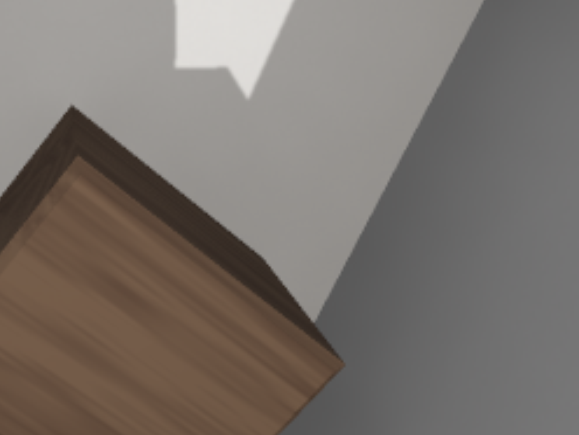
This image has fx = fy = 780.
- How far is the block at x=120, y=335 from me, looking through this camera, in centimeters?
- It's roughly 8.2 centimeters from the lens.
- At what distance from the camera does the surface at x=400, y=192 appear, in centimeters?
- 12.7 centimeters.
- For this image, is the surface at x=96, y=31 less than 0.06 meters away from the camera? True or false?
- false
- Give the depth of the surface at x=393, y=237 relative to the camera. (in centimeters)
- Maybe 12.3 centimeters.
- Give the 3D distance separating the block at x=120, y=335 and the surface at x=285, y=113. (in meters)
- Estimated: 0.053 meters.
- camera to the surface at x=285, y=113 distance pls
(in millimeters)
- The surface at x=285, y=113 sits about 124 millimeters away.
